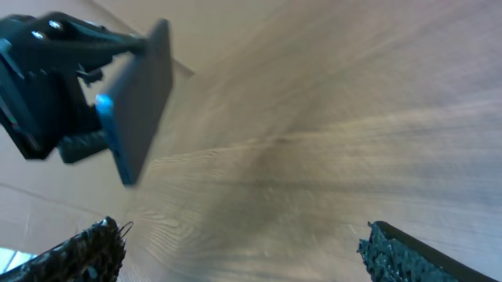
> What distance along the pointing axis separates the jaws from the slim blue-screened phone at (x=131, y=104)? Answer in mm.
85 millimetres
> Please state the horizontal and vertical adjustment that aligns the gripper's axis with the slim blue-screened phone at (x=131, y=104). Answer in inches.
left: 3.0 inches; up: 1.0 inches
